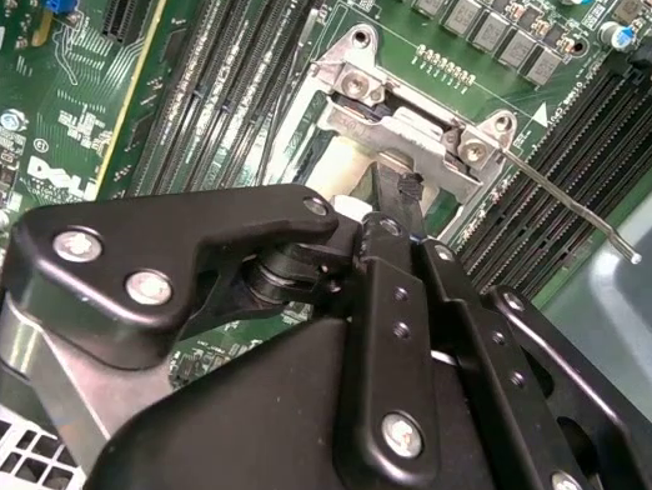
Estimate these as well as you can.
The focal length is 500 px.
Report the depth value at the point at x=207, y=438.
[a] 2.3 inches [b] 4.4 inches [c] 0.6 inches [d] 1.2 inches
a
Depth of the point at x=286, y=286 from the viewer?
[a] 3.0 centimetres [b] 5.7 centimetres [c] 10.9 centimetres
c
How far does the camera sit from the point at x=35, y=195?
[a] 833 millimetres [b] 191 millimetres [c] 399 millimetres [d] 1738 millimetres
b
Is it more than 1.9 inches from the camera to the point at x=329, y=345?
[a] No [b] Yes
b
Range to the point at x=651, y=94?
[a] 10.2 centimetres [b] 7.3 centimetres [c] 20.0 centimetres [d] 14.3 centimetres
d
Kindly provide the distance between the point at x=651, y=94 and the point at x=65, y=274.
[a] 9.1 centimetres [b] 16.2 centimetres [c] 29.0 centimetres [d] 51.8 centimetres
b
